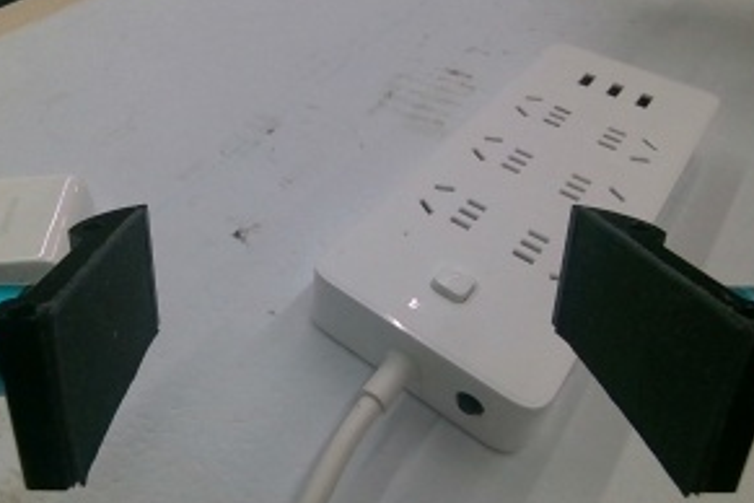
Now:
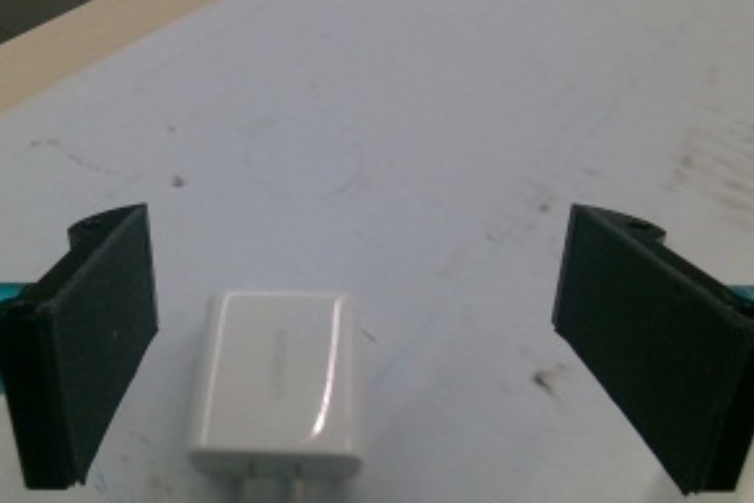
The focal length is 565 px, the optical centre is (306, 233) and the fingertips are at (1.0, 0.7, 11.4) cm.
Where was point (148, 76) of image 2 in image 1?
out of view
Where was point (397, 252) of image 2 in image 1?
[148, 167]
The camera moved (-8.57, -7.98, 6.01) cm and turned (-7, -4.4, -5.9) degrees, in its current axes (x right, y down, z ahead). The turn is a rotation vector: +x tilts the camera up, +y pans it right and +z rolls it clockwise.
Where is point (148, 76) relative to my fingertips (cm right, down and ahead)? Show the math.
Match in image 1: out of view, so can't triangulate
Depth: about 27.3 cm
Right of the camera = (x - centre x) * depth / focal length = (148 - 306) * 27.3 / 565 = -7.6 cm
Down from the camera = (y - centre y) * depth / focal length = (76 - 233) * 27.3 / 565 = -7.6 cm
Offset = (right, down, depth) - fingertips = (-7.6, -7.6, 27.3) - (1.0, 0.7, 11.4) = (-8.6, -8.3, 15.9) cm
Between the fingers? no
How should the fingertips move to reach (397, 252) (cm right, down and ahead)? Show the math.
Match in image 1: (148, 167)
Lens distortion: small
Without the rotation = (148, 167) rotated by (7, 4.4, 5.9) degrees = (202, 84)
Disparity in x = 202 - 397 = -195 px
Pixels from centre = 202 - 306 = -104 px
Depth = (focal length * move right - pixels from centre * move ahead) / disparity = (565 * (-8.57) - (-104) * 6.01) / (-195) = (-4842.05 - (-625.04)) / (-195) = -4217.01 / (-195) = 21.6 cm
Right of the camera = (x - centre x) * depth / focal length = (397 - 306) * 21.6 / 565 = 3.5 cm
Down from the camera = (y - centre y) * depth / focal length = (252 - 233) * 21.6 / 565 = 0.7 cm
Offset = (right, down, depth) - fingertips = (3.5, 0.7, 21.6) - (1.0, 0.7, 11.4) = (2.5, 0.0, 10.2) cm
Between the fingers? no
